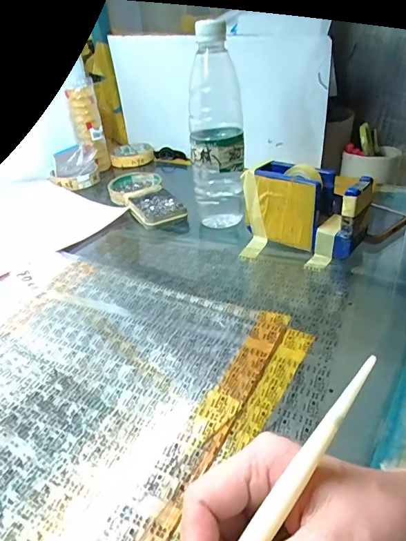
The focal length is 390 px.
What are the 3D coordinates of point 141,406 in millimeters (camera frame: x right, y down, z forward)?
(-43, 96, 280)

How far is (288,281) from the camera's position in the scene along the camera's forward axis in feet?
1.308

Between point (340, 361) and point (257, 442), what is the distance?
143 millimetres

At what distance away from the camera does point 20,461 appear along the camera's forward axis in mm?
253

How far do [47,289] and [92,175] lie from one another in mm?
340

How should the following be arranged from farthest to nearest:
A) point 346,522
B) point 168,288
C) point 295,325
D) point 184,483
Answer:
point 168,288
point 295,325
point 184,483
point 346,522

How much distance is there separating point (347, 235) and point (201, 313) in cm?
17.4

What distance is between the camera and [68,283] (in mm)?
421

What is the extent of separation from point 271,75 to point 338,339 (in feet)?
1.440

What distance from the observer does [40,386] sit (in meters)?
0.305

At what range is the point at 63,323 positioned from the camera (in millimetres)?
365

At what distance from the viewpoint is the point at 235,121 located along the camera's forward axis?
474 millimetres

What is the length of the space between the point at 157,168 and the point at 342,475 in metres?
0.713

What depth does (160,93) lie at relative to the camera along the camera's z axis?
2.358 feet

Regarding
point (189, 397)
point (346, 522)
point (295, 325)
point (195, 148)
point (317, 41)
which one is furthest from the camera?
point (317, 41)

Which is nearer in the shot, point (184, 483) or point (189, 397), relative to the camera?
point (184, 483)

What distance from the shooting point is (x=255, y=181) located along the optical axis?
0.447 metres

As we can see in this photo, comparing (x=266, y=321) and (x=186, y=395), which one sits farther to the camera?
(x=266, y=321)

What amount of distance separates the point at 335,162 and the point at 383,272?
0.668ft

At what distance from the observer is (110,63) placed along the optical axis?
760 millimetres

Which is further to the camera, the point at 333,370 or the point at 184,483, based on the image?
the point at 333,370

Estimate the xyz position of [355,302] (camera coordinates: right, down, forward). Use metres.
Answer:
(0.141, 0.030, 0.363)

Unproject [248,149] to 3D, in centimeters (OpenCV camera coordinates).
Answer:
(8.3, -22.1, 72.0)
